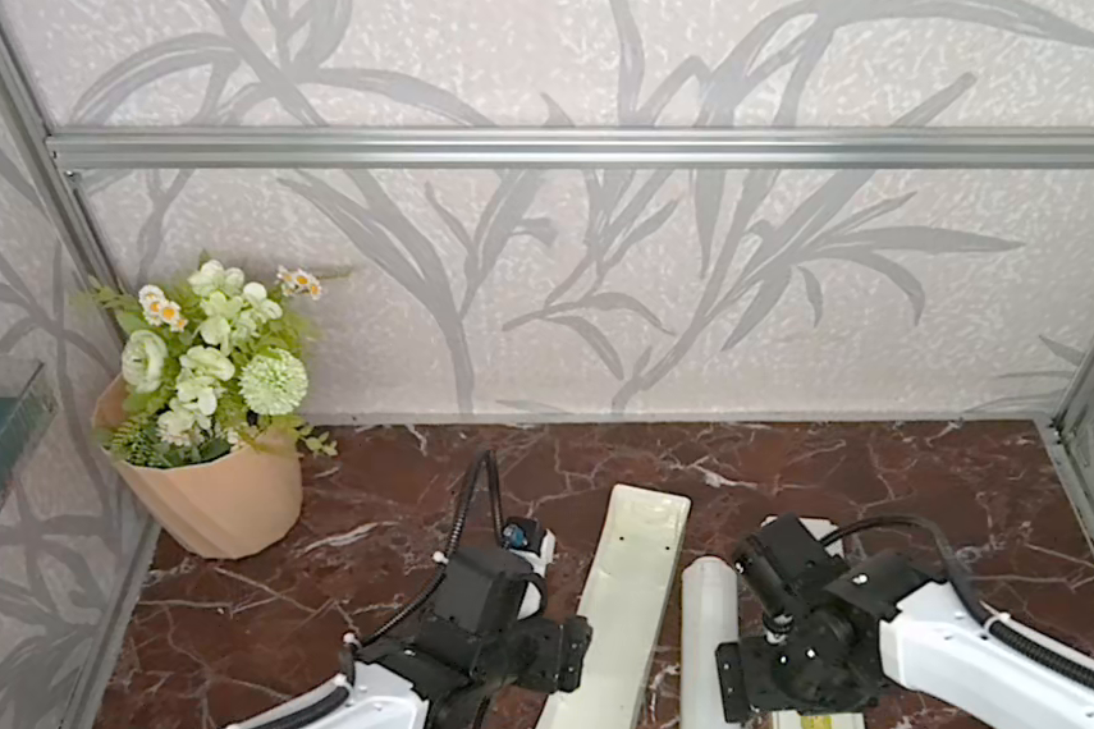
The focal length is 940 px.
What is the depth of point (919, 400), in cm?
125.7
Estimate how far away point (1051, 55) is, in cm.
91.9
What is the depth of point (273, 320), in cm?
88.2
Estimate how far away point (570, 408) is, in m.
1.266
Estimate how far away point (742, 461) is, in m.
1.197
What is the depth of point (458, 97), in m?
0.941
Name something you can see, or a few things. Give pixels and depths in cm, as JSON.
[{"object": "potted white flower plant", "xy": [201, 409], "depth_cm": 88.5}]
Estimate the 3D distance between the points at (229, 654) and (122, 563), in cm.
24.4
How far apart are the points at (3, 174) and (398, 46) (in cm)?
40.8
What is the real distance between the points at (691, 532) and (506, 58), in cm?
54.7
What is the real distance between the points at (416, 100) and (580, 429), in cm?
45.3
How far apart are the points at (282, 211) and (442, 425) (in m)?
0.332
